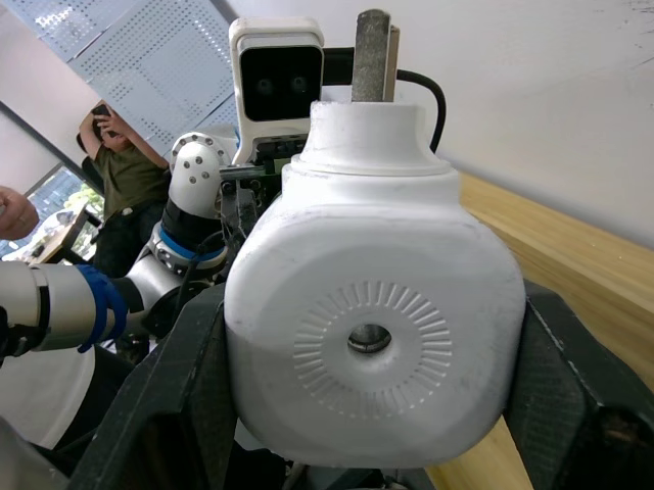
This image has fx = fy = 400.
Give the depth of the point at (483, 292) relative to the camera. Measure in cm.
About 7.2 cm
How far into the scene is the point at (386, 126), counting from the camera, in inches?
About 2.9 in
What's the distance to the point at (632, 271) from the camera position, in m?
About 0.389 m
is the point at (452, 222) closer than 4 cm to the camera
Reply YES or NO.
NO
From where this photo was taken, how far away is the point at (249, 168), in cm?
About 19.6 cm
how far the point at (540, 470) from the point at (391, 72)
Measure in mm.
About 79 mm
